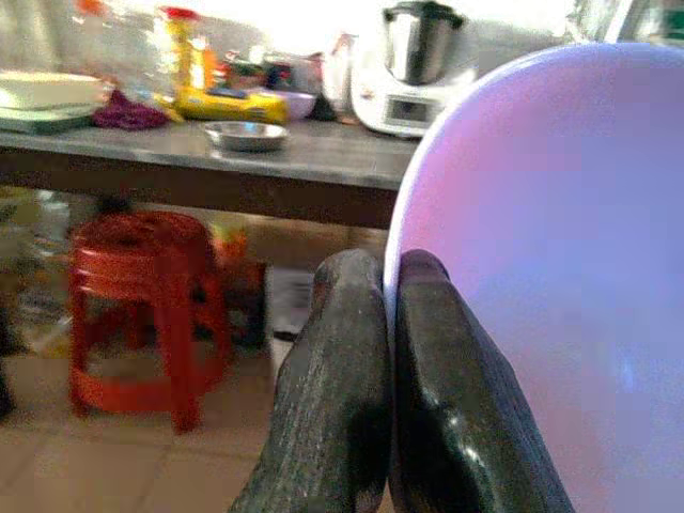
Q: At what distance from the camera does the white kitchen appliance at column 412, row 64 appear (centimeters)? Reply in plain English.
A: 100.5 cm.
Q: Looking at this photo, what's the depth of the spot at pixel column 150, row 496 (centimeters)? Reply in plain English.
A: About 90.1 cm from the camera.
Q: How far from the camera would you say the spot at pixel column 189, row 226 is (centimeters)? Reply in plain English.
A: Close to 100.8 cm.
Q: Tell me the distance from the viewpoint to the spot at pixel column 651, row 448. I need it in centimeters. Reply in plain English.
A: Somewhere near 12.8 cm.
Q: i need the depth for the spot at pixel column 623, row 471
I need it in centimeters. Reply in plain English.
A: That's 12.7 cm.
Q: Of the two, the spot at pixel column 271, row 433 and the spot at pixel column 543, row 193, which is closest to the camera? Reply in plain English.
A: The spot at pixel column 271, row 433, I think.
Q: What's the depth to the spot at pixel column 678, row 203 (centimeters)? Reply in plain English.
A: It's 12.5 cm away.
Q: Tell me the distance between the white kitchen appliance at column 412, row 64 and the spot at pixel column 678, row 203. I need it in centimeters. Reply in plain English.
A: It comes to 97.9 cm.
